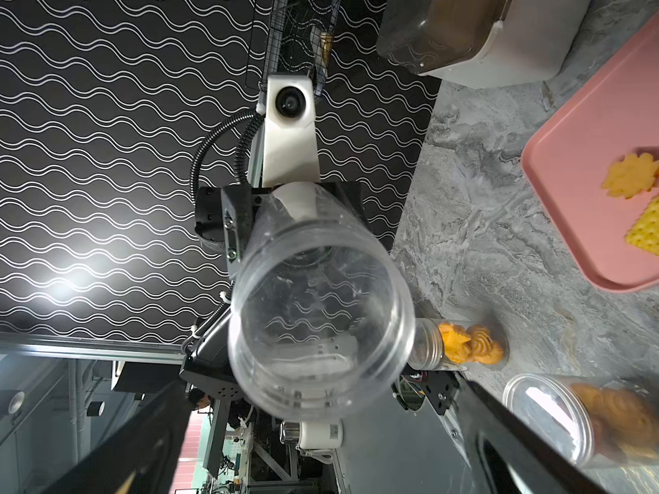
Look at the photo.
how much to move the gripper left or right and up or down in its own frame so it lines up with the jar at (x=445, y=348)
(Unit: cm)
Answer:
It's 17.1 cm to the right and 21.8 cm down in the gripper's frame.
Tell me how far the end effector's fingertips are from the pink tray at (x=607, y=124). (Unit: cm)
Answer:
Around 42.0 cm to the pink tray.
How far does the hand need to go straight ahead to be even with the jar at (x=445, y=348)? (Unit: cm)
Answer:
23.1 cm along the approach axis.
